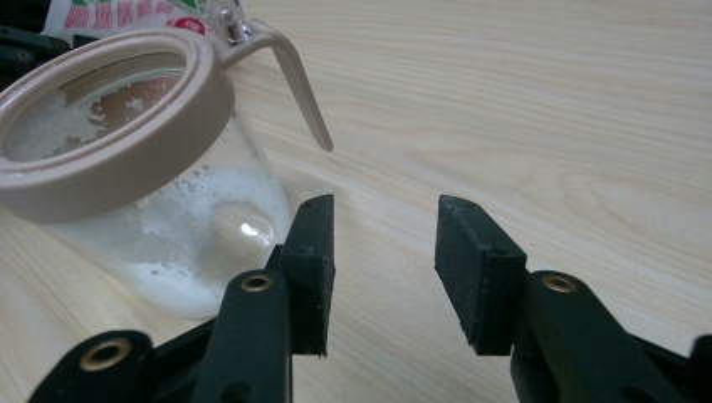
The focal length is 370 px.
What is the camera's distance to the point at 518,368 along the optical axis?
0.070m

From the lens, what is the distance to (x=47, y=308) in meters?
0.178

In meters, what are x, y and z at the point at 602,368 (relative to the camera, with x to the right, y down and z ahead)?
(0.034, 0.023, 0.049)

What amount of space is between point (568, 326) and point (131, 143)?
103 millimetres

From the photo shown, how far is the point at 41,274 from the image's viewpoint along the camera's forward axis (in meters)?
0.193

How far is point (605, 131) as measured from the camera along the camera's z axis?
18.7 cm

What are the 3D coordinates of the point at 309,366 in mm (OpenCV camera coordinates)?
(-17, 63, 140)

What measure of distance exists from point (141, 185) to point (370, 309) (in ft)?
0.314

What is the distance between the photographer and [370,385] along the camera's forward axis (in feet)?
0.433

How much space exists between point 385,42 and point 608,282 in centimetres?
22.1

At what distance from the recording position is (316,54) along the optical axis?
0.935 feet

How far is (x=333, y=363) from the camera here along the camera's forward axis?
0.456 ft

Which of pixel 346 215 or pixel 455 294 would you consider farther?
pixel 346 215

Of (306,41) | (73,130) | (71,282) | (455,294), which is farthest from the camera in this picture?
(306,41)

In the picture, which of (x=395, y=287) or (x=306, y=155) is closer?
(x=395, y=287)

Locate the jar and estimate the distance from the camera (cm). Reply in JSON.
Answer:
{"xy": [167, 244], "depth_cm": 11.7}

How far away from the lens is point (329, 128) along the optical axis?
22.6 centimetres
